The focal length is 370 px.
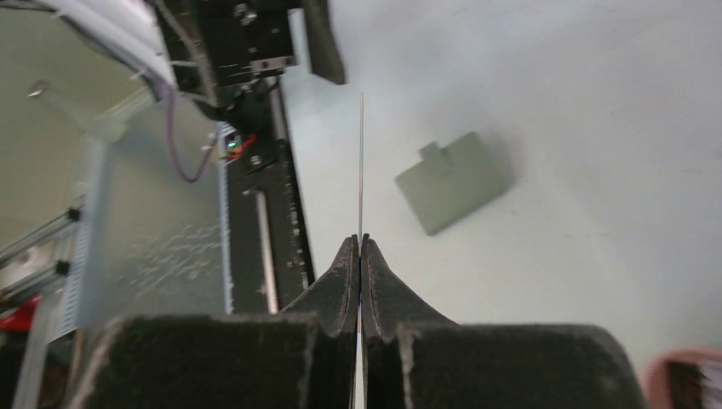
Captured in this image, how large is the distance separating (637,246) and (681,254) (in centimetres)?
3.2

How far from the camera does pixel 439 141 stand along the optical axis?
0.474 metres

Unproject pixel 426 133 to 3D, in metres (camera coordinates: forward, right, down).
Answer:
(0.488, 0.083, -0.095)

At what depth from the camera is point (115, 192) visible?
752 millimetres

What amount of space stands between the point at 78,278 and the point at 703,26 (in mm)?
1002

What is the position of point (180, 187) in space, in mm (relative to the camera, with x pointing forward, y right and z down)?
(663, -334, -31)

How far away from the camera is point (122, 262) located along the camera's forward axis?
25.38 inches

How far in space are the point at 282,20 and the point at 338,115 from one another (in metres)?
0.268

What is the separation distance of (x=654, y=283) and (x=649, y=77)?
0.227 m

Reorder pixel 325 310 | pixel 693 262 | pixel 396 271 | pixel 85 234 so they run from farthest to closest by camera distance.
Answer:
pixel 85 234
pixel 396 271
pixel 693 262
pixel 325 310

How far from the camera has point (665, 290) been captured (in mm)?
314

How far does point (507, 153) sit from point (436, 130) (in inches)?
3.90

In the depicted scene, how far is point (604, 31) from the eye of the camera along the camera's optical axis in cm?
44.0

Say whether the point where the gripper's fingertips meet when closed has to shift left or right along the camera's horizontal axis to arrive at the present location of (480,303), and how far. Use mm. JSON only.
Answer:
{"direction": "right", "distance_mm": 120}

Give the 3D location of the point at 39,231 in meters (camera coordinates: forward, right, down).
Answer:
(0.770, -0.689, 0.056)

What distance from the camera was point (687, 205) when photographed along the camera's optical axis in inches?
13.12

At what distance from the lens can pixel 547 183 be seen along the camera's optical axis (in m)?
0.395

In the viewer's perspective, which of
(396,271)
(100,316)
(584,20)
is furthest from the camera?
(100,316)

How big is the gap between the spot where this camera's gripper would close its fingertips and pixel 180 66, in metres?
0.216

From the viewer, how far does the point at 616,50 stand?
423 mm

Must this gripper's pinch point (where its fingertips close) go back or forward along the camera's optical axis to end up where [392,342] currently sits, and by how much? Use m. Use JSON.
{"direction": "back", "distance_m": 0.110}

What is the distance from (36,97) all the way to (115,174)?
0.634ft

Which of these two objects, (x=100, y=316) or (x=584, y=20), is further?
(x=100, y=316)

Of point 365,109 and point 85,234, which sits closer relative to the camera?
point 365,109

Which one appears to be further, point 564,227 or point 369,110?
point 369,110

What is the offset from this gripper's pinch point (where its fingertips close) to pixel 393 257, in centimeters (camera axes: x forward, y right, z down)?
(28.5, 3.6, 4.6)

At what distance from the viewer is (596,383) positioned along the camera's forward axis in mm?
29
